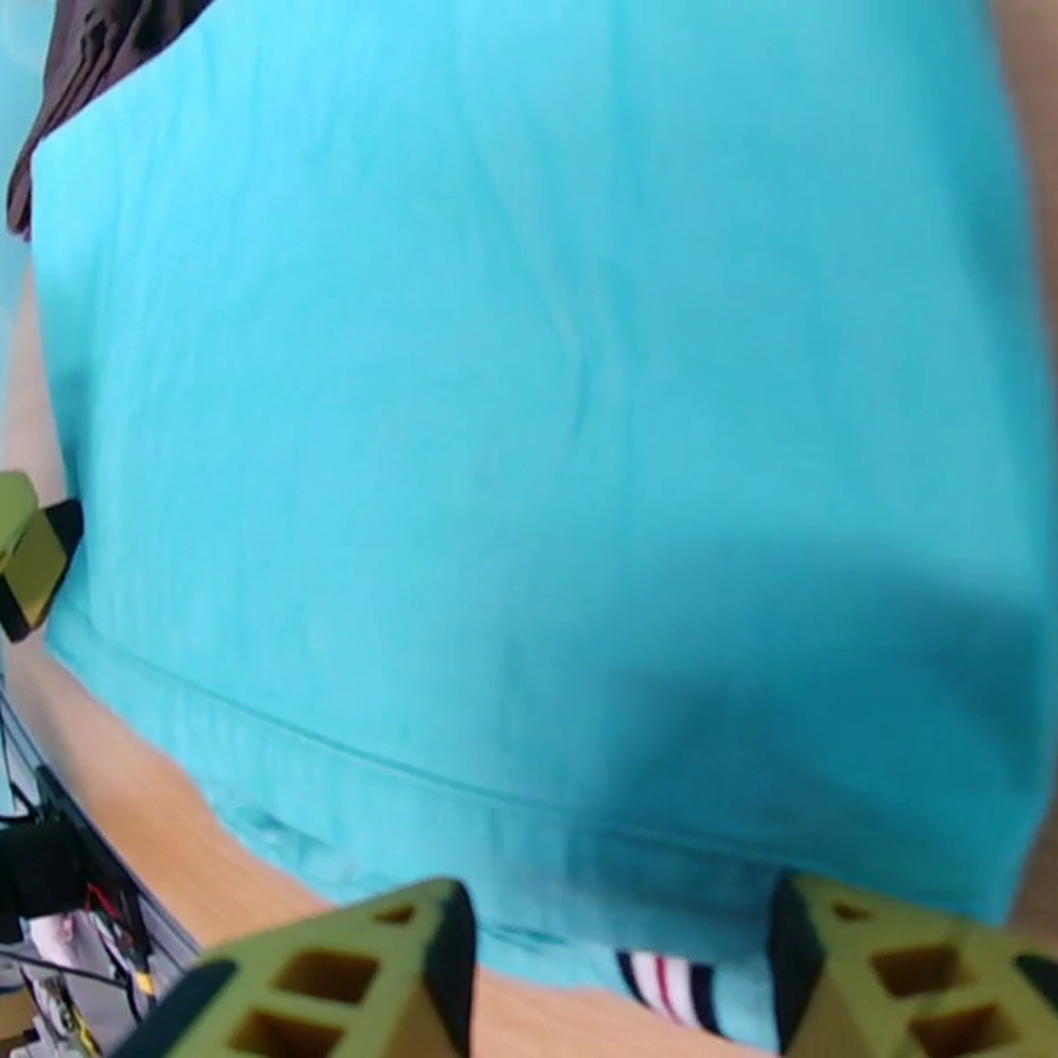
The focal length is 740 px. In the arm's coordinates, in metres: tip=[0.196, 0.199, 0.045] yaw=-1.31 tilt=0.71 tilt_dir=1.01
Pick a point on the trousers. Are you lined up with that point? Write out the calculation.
Trousers: at (554, 434)
Going straight down, the gripper lands at: (731, 841)
Gap right in the picture ≈ -0.032 m
Gap up in the picture ≈ 0.070 m
Picture right, in the arm's axes = (cos(yaw), sin(yaw)) = (cos(-1.31), sin(-1.31)) = (0.258, -0.966)
Picture up, in the arm's axes = (-sin(yaw), cos(yaw)) = (0.966, 0.258)
Move = gap right * picture right + gap up * picture up = -0.032 * (0.258, -0.966) + 0.070 * (0.966, 0.258) = (0.059, 0.049) m
New position = tip + move = (0.196, 0.199) + (0.059, 0.049) = (0.255, 0.248) m
Distance to move = sqrt(0.059^2 + 0.049^2) = 0.077 m
Lined up (within 0.02 m)? 0.077 >= 0.02, so no
